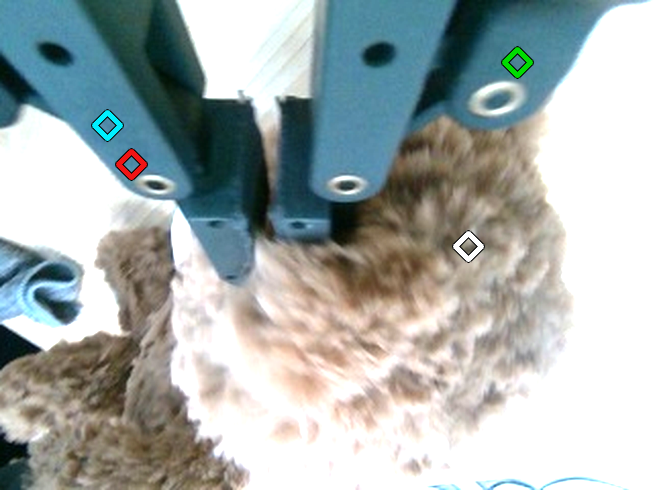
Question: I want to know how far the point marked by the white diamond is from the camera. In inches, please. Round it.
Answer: Approx. 4 in

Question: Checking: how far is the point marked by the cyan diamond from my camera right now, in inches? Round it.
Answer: Approx. 2 in

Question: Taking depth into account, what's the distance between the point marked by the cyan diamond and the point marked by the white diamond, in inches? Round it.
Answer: Approx. 3 in

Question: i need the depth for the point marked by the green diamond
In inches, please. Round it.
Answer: Approx. 2 in

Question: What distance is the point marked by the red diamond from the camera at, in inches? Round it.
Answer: Approx. 3 in

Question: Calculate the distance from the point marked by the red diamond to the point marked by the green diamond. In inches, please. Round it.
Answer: Approx. 2 in

